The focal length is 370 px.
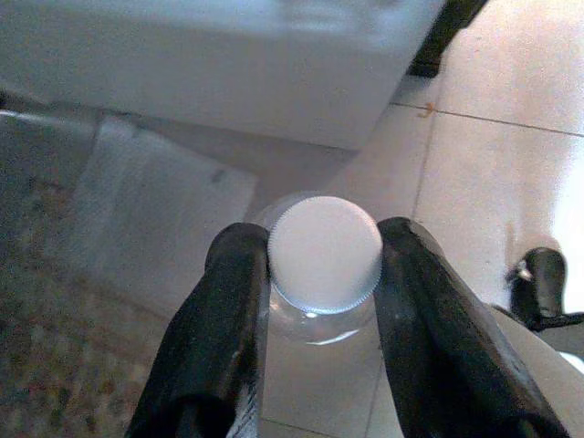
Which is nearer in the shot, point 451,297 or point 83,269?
point 451,297

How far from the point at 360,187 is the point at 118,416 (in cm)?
60.1

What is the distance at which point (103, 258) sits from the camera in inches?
25.89

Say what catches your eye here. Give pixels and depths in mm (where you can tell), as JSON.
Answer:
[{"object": "white cloth", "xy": [155, 209], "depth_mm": 643}, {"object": "white ribbed cap", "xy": [323, 250], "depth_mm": 90}, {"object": "clear plastic bottle", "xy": [319, 316]}]

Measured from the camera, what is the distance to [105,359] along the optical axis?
0.672 meters

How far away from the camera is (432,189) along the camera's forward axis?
0.604 m

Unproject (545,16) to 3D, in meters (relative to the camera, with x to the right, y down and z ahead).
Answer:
(0.407, -0.332, 0.593)

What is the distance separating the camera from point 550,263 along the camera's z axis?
0.574 metres

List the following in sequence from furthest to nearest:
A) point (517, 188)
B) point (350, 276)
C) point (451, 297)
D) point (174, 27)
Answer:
point (517, 188), point (174, 27), point (350, 276), point (451, 297)

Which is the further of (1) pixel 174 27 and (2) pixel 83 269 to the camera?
(2) pixel 83 269

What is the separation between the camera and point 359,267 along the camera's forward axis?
89mm

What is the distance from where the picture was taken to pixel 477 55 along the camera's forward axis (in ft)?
1.970

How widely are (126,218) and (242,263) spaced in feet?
2.084

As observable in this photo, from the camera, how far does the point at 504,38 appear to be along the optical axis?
597 millimetres

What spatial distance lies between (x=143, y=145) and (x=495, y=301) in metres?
0.641

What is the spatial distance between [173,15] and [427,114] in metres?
0.479

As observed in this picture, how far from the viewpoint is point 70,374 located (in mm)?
681

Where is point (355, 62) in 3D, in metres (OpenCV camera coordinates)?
(0.042, -0.110, 0.253)
